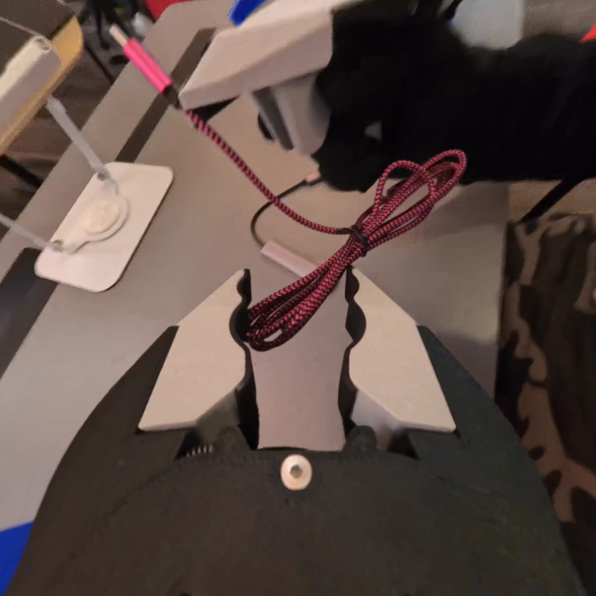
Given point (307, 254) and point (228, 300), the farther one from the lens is point (307, 254).
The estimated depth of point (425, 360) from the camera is 3.1 inches.
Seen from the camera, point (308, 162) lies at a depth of 14.6 inches.
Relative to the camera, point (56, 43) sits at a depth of 11.0 inches.
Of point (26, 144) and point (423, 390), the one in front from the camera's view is point (423, 390).
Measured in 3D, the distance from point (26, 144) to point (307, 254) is 109.6 inches.
